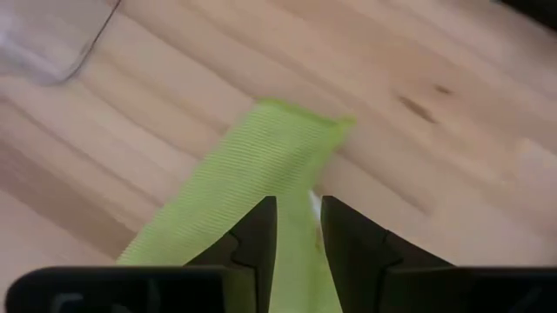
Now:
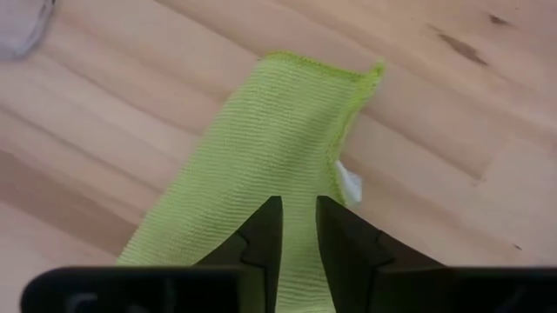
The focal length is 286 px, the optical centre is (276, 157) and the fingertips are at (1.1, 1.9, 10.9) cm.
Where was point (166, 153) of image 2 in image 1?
[170, 172]
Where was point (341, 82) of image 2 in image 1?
[320, 126]
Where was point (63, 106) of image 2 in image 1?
[87, 125]
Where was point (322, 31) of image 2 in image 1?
[307, 85]
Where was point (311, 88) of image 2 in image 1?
[295, 129]
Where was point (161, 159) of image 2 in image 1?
[165, 177]
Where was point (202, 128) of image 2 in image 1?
[202, 153]
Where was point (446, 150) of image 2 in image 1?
[401, 188]
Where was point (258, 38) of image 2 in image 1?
[255, 86]
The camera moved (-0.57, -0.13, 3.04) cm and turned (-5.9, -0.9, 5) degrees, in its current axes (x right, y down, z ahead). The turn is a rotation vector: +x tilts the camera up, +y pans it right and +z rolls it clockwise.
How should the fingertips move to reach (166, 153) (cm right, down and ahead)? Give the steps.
Match in image 1: (170, 172)
Lens distortion: small, but the parallax is too slight for a reliable depth
Estimated depth ≈ 15.8 cm
Right of the camera = (x − centre x) × depth ÷ focal length = (166 − 276) × 15.8 ÷ 286 = -6.1 cm
Down from the camera = (y − centre y) × depth ÷ focal length = (153 − 157) × 15.8 ÷ 286 = -0.2 cm
From the fingertips = (right, down, depth) − fingertips = (-6.1, -0.2, 15.8) − (1.1, 1.9, 10.9) = (-7.2, -2.1, 4.9) cm
Between the fingers? no
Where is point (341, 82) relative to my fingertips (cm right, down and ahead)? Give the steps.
Match in image 1: (320, 126)
Lens distortion: small
With the camera's turn undone = (320, 126) rotated by (5.9, 0.9, -5) degrees = (321, 92)
Shift in x = 321 − 341 = -20 px
Pixels from centre = 321 − 276 = 45 px
Depth = (focal length × move right − pixels from centre × move ahead) ÷ shift = (286 × (-0.57) − 45 × 3.04) ÷ (-20) = (-163.02 − 136.8) ÷ (-20) = -299.82 ÷ (-20) = 15.0 cm
Right of the camera = (x − centre x) × depth ÷ focal length = (341 − 276) × 15.0 ÷ 286 = 3.4 cm
Down from the camera = (y − centre y) × depth ÷ focal length = (82 − 157) × 15.0 ÷ 286 = -3.9 cm
From the fingertips = (right, down, depth) − fingertips = (3.4, -3.9, 15.0) − (1.1, 1.9, 10.9) = (2.3, -5.8, 4.1) cm
Between the fingers? no
